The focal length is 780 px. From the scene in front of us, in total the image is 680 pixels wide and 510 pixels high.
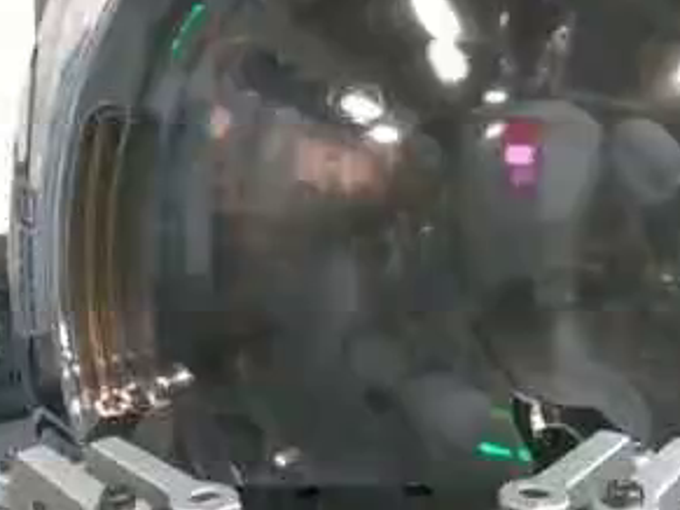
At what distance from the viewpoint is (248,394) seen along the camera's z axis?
49.9 cm

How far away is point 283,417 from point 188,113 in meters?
0.199

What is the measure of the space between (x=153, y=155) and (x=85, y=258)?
0.074 m

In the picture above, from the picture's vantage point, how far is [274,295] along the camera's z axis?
0.497 meters

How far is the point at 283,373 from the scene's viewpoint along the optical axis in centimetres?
49.7

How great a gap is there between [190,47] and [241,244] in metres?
0.127

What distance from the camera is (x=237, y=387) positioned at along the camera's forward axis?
0.500 m

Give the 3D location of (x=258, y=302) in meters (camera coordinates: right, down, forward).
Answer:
(-0.053, 0.031, 0.500)

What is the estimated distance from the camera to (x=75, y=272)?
455 mm

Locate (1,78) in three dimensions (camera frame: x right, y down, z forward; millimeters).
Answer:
(-880, -457, 1959)

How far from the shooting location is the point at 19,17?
74.22 inches

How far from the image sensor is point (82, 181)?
0.439 metres

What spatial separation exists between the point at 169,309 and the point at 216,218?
6.6 cm

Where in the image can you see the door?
[538, 185]

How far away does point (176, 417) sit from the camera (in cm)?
48.8
